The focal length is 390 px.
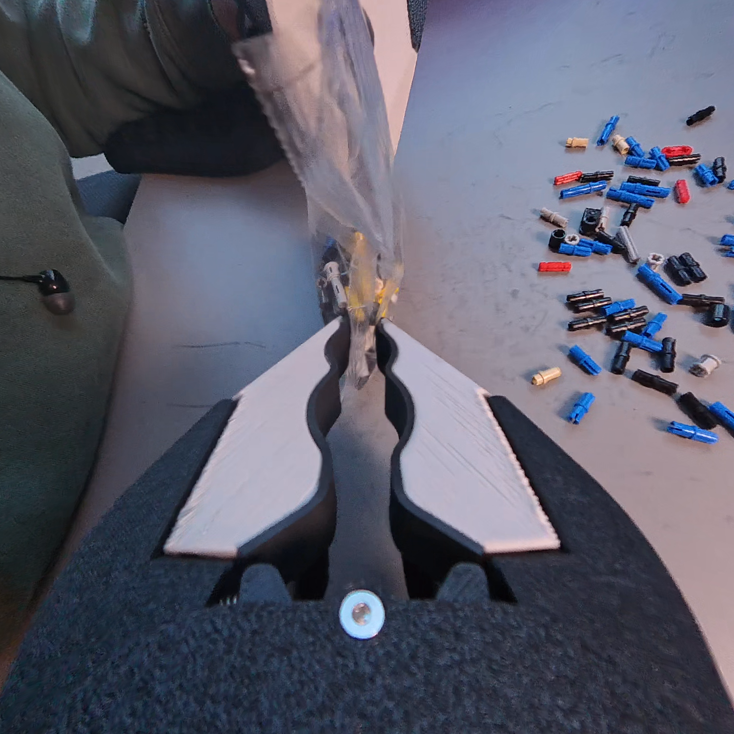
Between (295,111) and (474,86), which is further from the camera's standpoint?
(474,86)

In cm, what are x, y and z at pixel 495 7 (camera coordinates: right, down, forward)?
(11.5, -32.0, 34.6)

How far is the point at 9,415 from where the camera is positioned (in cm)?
17.0

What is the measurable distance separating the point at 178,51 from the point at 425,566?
0.352 metres

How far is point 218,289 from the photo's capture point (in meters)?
0.244

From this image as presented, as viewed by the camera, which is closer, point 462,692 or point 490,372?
point 462,692

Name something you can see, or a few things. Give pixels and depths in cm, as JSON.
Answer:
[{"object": "bag", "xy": [334, 121], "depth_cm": 11.6}]

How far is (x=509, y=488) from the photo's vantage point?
74 millimetres

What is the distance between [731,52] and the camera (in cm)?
26.3

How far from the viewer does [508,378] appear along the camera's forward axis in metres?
0.185

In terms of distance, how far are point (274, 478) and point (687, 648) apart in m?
0.066

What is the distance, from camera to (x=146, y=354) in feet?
0.754

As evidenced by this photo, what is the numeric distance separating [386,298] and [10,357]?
0.173 m

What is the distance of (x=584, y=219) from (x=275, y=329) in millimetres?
178

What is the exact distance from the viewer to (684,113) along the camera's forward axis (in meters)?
0.245

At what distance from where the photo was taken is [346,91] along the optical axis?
0.377 feet

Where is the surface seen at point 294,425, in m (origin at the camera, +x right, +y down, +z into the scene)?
(-0.016, 0.013, 0.087)

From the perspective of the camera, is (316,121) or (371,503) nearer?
(316,121)
